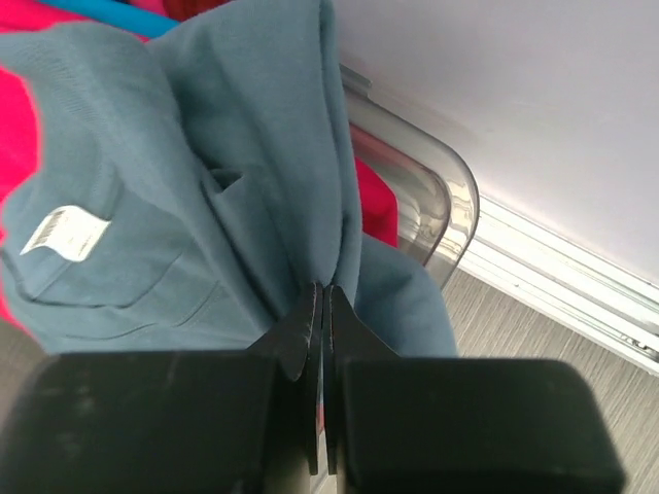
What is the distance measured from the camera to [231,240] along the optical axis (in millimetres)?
153

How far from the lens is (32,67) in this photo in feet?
0.462

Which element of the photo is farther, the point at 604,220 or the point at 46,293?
the point at 604,220

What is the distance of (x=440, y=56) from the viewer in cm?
18.4

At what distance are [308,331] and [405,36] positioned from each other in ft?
0.498

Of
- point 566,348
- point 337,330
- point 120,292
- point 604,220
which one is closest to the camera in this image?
point 337,330

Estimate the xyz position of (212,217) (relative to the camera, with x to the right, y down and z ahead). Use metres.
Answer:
(-0.044, -0.011, 0.151)

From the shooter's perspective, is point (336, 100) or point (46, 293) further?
point (46, 293)

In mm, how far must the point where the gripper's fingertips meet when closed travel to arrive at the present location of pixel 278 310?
19

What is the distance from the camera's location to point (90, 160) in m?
0.174

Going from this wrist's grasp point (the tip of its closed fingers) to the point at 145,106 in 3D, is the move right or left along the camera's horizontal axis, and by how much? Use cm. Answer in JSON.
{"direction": "left", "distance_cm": 6.2}

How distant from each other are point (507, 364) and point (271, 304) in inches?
4.92

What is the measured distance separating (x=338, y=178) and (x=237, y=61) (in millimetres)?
60

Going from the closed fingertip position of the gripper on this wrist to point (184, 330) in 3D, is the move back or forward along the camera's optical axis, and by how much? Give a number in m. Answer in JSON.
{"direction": "forward", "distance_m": 0.051}

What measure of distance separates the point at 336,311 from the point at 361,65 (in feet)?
0.545

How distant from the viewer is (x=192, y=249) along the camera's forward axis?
18.9 cm

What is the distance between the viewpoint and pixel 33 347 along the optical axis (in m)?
0.351

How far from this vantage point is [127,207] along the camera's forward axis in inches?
7.20

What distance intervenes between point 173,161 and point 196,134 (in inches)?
1.11

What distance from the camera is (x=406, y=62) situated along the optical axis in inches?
7.94

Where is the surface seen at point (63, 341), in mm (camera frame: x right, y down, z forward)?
(-149, 53, 221)

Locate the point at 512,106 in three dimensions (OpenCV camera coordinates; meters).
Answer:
(0.086, -0.066, 0.189)

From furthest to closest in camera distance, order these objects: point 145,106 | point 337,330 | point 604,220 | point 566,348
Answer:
point 566,348 → point 604,220 → point 145,106 → point 337,330

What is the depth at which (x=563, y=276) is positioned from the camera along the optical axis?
1.006 ft

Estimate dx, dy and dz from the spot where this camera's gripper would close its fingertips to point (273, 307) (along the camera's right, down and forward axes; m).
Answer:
(-0.019, 0.005, 0.004)

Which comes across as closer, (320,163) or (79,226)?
(320,163)

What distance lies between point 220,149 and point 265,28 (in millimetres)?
50
